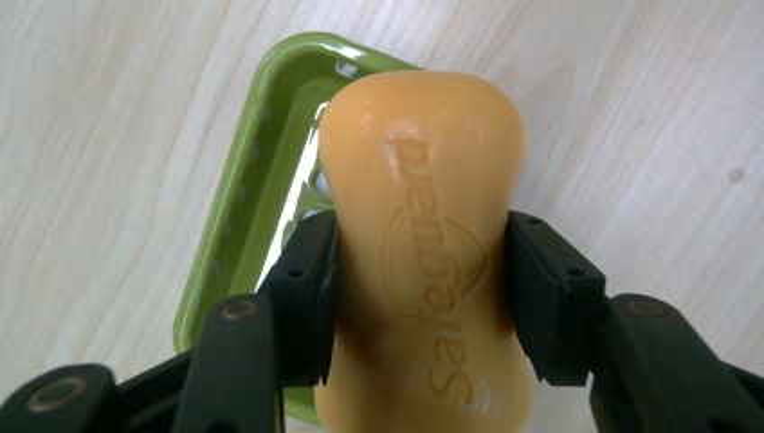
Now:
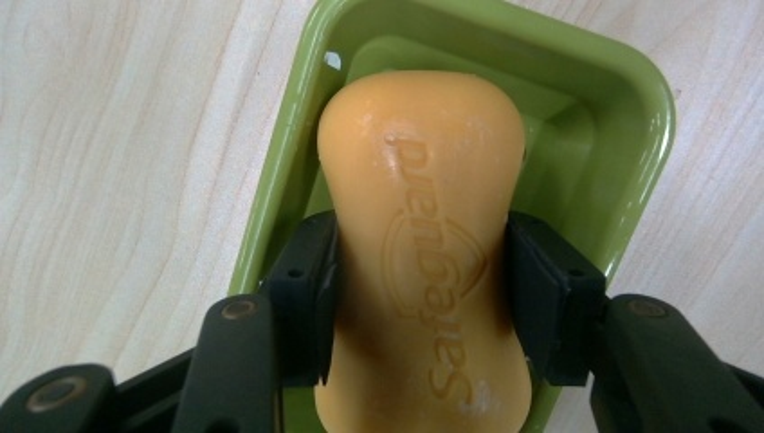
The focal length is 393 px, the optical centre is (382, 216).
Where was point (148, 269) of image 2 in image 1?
[127, 254]
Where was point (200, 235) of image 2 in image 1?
[173, 227]
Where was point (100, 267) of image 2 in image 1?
[86, 251]
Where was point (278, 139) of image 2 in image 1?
[234, 153]
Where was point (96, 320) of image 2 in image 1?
[80, 296]
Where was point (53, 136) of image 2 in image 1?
[52, 141]
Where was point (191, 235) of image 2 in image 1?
[165, 226]
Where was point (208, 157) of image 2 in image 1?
[181, 164]
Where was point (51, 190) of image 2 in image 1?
[48, 186]
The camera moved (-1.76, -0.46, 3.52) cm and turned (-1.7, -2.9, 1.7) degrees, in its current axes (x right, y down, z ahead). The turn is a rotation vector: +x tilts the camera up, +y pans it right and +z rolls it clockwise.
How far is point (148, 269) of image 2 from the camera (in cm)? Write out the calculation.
Match in image 1: (127, 254)
Lens distortion: small
Corrected for the turn = (127, 254) rotated by (1.7, 2.9, -1.7) degrees = (156, 248)
Parallax in y = 248 − 269 = -21 px
Pixels from centre = 248 − 216 = 32 px
Depth = (focal length × move down − pixels from centre × move ahead) / parallax = (393 × (-0.46) − 32 × 3.52) / (-21) = (-180.78 − 112.64) / (-21) = -293.42 / (-21) = 14.0 cm
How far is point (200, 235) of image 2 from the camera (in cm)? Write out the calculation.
Match in image 1: (173, 227)
Lens distortion: small
Corrected for the turn = (173, 227) rotated by (1.7, 2.9, -1.7) degrees = (198, 221)
Parallax in y = 221 − 235 = -14 px
Pixels from centre = 221 − 216 = 5 px
Depth = (focal length × move down − pixels from centre × move ahead) / parallax = (393 × (-0.46) − 5 × 3.52) / (-14) = (-180.78 − 17.6) / (-14) = -198.38 / (-14) = 14.2 cm
